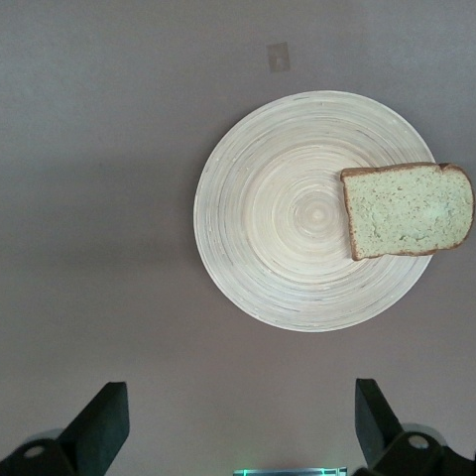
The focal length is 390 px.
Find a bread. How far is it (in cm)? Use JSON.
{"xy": [409, 208], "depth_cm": 44.8}
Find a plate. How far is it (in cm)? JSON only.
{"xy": [272, 220], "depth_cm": 49.4}
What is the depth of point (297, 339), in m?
0.568
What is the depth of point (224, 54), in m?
0.438
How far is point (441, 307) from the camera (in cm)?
54.9
